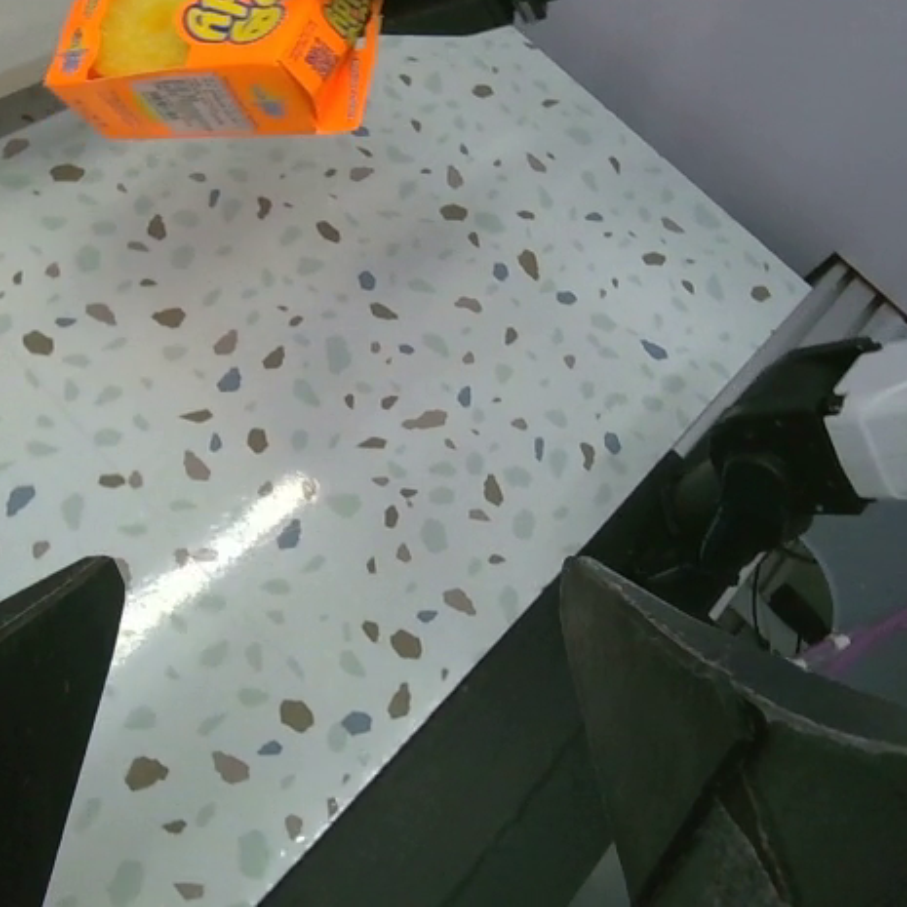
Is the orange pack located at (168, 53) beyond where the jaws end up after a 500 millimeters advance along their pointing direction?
Nope

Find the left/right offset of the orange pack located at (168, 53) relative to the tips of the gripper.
Left 79 millimeters

